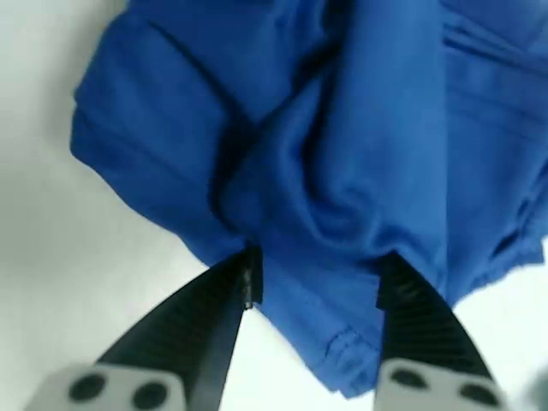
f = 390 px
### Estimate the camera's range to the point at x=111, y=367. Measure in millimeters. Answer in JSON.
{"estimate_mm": 75}

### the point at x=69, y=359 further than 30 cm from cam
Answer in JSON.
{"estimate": false}

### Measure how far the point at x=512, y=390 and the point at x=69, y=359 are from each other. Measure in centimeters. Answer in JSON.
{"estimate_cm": 20.5}

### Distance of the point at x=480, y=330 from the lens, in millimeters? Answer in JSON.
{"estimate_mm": 173}

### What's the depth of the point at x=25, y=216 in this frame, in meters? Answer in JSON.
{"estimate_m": 0.154}

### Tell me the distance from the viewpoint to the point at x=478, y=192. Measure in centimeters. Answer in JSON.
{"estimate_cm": 15.2}

